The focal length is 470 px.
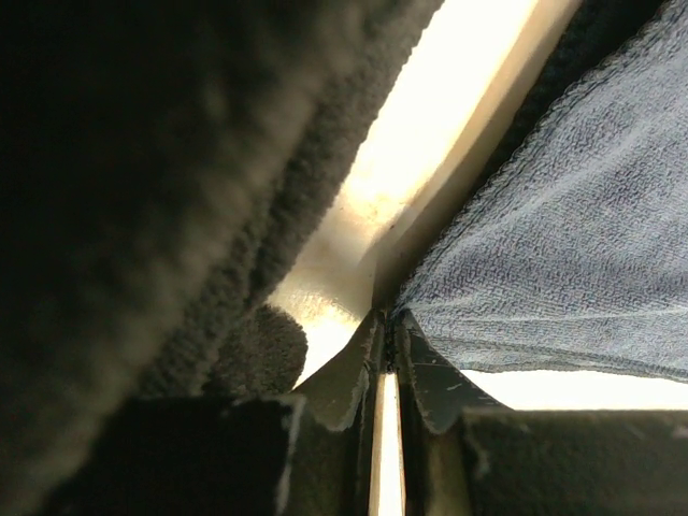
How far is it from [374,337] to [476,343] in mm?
75

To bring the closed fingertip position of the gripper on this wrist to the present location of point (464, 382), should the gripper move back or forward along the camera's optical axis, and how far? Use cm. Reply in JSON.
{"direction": "back", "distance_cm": 6.3}

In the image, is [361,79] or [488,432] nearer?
[488,432]

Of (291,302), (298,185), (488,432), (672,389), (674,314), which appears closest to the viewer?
(488,432)

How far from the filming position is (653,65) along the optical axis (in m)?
0.113

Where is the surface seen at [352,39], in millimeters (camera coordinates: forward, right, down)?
(94, 2, -44)

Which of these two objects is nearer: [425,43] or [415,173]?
[425,43]

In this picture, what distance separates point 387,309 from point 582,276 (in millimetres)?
73

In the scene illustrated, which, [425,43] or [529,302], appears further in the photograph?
[529,302]

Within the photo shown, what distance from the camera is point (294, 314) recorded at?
0.464 feet

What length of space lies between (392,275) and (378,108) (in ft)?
0.177

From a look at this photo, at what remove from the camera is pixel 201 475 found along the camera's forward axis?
0.032 meters

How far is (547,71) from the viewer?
110 mm

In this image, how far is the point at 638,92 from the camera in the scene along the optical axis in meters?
0.117

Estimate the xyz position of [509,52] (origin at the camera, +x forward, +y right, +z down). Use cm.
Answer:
(10.5, 3.9, -4.8)

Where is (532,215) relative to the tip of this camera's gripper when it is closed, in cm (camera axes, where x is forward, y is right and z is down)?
(-1.2, 4.3, -3.2)

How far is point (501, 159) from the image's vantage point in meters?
0.124

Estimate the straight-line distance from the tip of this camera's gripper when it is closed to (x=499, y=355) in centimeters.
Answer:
6.4

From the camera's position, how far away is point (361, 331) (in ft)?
0.392

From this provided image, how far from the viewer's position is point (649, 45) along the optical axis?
109 mm

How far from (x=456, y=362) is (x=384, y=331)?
64 millimetres

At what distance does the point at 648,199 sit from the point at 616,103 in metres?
0.043

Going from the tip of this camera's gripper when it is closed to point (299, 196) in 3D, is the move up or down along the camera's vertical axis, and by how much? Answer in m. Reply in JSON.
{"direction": "up", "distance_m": 0.034}

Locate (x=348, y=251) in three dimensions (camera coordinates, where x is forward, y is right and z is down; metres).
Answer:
(0.131, 0.002, -0.002)

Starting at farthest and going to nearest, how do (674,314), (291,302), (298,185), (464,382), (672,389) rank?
(672,389), (674,314), (291,302), (298,185), (464,382)

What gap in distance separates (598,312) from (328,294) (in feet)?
0.358

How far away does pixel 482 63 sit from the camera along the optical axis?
105mm
